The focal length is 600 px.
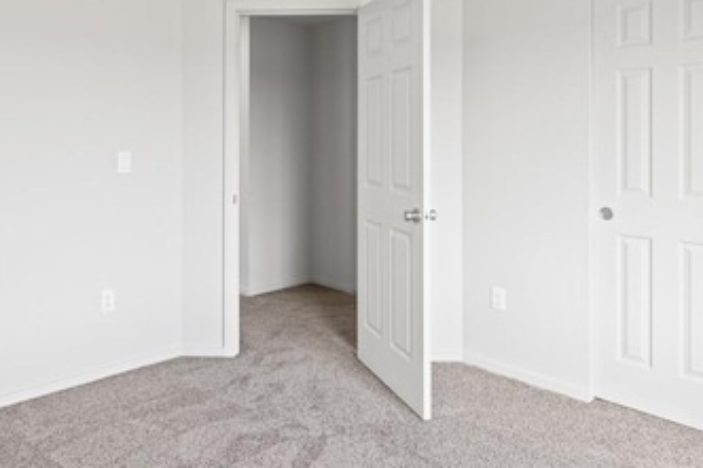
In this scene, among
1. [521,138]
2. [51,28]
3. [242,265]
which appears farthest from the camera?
[242,265]

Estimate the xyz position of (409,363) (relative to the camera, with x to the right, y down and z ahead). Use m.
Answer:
(0.25, 0.58, 2.96)

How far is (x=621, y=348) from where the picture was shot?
3116 millimetres

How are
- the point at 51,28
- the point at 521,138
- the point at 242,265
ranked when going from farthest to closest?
the point at 242,265
the point at 521,138
the point at 51,28

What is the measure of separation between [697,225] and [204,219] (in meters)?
2.44

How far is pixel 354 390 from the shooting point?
313cm

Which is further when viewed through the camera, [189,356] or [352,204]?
[352,204]

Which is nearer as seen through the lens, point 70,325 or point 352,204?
point 70,325

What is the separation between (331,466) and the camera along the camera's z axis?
2.41m

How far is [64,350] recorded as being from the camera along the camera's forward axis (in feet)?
9.86

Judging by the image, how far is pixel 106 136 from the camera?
303 cm

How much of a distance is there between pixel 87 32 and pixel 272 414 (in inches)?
82.1

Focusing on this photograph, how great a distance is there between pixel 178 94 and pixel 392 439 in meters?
2.12

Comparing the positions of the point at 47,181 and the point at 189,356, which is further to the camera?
the point at 189,356

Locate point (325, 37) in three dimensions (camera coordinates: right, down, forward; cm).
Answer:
(-24, -171, 500)

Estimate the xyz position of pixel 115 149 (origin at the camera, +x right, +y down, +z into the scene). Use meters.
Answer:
(-1.28, -0.46, 3.08)

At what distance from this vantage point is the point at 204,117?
3.37 m

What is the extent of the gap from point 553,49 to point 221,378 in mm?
2396

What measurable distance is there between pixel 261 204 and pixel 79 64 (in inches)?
90.7

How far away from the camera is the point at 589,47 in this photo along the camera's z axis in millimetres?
2959

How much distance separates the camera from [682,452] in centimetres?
270

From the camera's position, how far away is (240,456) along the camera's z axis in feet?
8.04

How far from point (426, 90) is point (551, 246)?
1.09 metres
